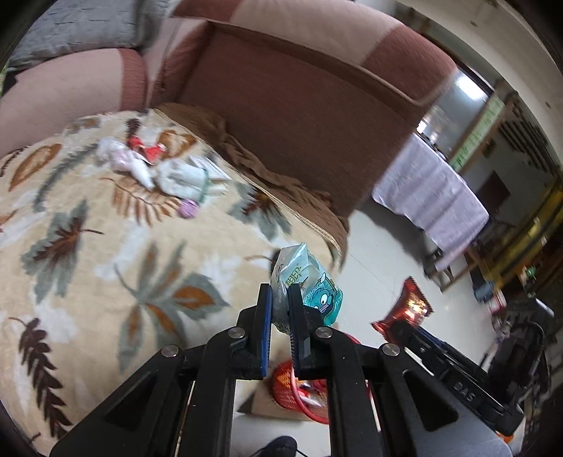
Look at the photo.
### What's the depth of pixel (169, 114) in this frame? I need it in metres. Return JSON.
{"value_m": 0.528}

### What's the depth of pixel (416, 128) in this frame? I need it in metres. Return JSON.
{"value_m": 0.370}

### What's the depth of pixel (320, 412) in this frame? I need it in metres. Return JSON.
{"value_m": 0.368}

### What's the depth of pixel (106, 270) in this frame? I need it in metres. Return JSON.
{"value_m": 0.201}

